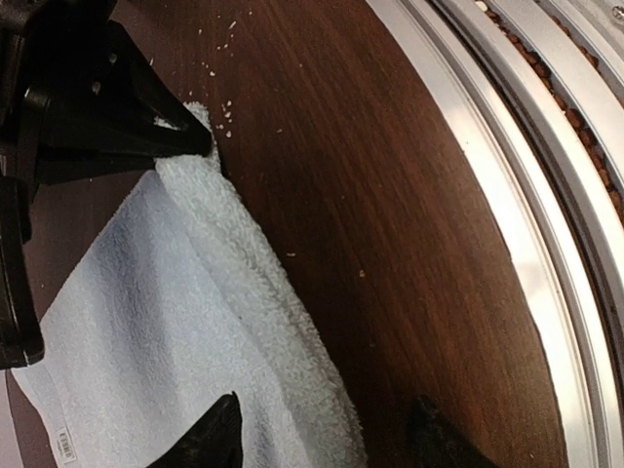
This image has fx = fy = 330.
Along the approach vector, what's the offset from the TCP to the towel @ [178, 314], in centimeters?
Approx. 6.5 cm
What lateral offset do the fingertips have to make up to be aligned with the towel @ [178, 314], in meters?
Left: 0.076 m
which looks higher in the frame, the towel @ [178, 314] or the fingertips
The towel @ [178, 314]
